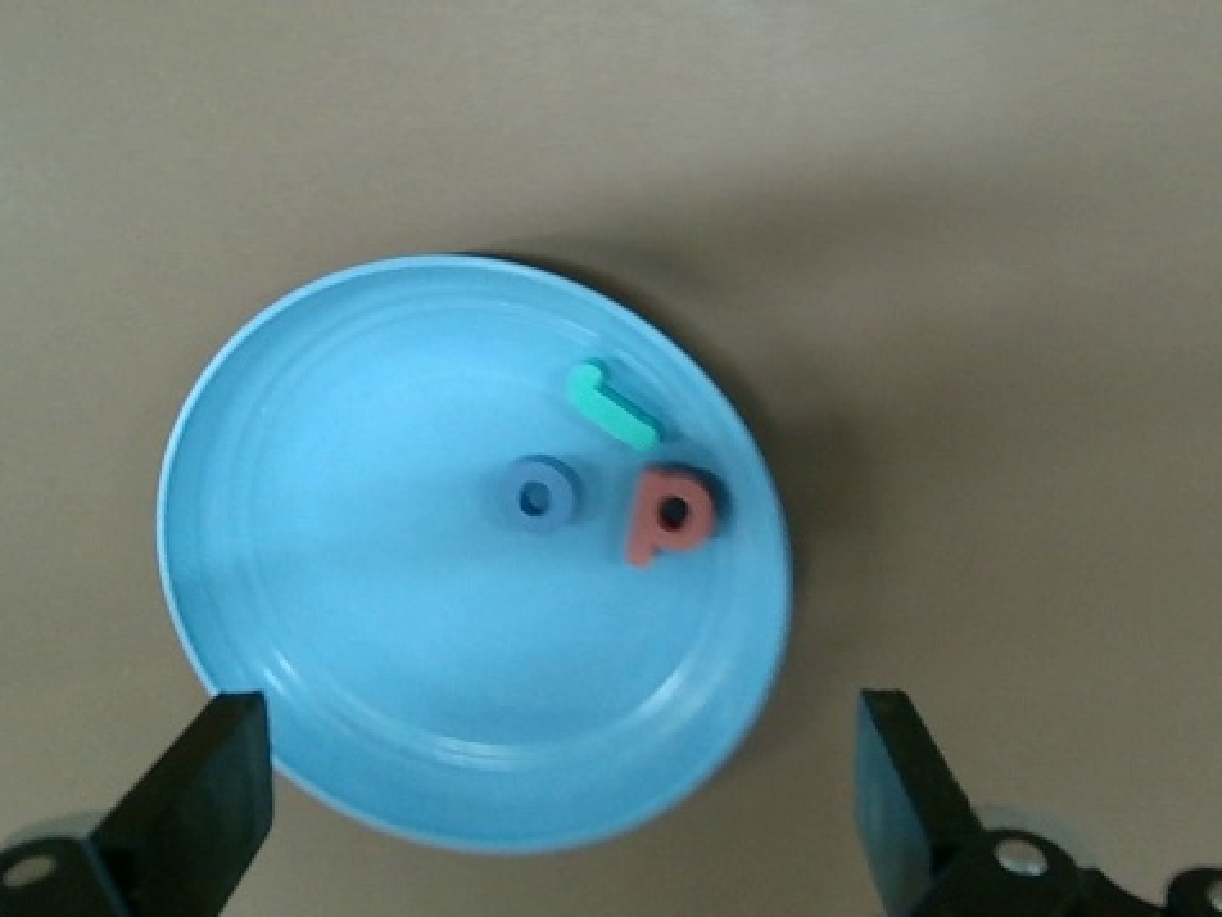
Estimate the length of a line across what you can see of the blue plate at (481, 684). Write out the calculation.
Physical size ~ 19.7 cm
Edge pixels: (247, 324), (703, 780)
Size in the image = sqrt((703 - 247)**2 + (780 - 324)**2) = 645 px
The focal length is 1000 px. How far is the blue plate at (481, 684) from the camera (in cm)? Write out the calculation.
Depth = focal length * physical size / size in the image = 1000 * 19.7 / 645 = 30.5 cm
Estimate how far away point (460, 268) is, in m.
0.282
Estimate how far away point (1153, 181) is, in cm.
27.6
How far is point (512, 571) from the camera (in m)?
0.321
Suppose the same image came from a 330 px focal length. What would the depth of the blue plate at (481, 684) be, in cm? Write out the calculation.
Depth = focal length * physical size / size in the image = 330 * 19.7 / 645 = 10.1 cm
